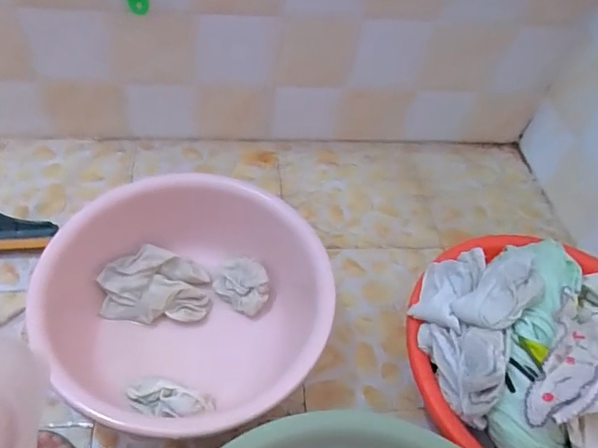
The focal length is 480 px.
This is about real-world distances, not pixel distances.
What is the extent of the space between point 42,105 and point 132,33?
0.831ft

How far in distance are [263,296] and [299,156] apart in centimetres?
37.8

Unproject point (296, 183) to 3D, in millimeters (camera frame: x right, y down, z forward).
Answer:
(-6, -85, 1000)

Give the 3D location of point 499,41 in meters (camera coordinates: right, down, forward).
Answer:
(0.396, -0.361, 0.979)

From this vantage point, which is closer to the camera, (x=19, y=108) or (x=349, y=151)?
(x=19, y=108)

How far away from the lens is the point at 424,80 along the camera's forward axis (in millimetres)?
1030

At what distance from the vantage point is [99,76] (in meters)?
0.870

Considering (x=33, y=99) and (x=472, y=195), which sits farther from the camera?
(x=472, y=195)

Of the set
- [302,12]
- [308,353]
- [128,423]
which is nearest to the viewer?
[128,423]

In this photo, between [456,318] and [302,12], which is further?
[302,12]

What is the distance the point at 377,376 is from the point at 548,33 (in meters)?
0.719

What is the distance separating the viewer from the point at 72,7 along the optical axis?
0.760 m

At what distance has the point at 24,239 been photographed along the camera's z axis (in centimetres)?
78.7

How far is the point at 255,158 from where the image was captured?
1.028 m

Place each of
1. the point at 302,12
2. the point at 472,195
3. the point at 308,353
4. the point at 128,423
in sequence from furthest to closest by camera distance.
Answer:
1. the point at 472,195
2. the point at 302,12
3. the point at 308,353
4. the point at 128,423

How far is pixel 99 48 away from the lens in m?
0.825

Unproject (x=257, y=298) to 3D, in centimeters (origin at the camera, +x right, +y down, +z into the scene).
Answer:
(-6.7, 12.0, 77.5)

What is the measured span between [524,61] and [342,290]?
1.989 feet

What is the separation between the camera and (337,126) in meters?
1.064

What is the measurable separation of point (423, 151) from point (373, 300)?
1.407 ft

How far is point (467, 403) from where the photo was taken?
0.572 meters

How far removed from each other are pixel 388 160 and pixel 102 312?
2.185 ft

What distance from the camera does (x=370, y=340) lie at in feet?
2.581
